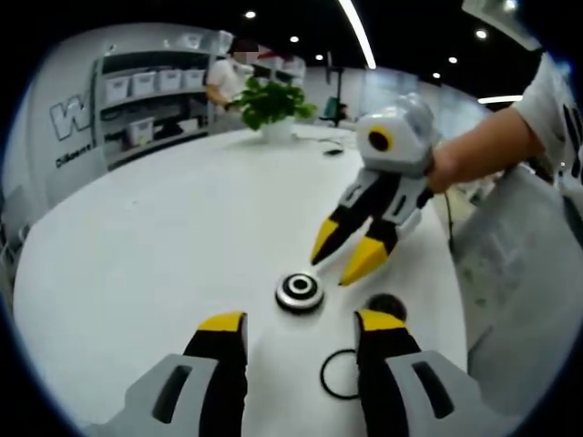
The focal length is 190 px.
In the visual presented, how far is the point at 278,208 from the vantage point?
313 millimetres

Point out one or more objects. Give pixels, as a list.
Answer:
- ring [342, 372]

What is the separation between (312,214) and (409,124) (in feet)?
0.64

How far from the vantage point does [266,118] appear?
70.3 cm

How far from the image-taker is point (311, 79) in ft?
14.07

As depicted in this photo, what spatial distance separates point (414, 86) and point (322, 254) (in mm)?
5590

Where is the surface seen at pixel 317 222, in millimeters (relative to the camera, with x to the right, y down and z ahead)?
(30, -2, 281)

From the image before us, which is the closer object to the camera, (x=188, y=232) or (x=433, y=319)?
(x=433, y=319)

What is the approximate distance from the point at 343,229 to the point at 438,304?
0.14 m

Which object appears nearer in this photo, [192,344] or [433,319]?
[192,344]

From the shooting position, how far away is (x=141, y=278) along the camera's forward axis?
0.17 meters

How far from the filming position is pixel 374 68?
11.699 feet

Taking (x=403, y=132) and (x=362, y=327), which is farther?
(x=403, y=132)

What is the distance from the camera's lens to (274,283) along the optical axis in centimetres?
18.5

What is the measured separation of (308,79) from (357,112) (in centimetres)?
168.5

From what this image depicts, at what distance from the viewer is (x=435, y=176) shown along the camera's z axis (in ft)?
0.59

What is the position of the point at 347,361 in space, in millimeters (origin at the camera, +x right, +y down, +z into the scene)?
(39, 108, 119)

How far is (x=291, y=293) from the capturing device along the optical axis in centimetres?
15.5
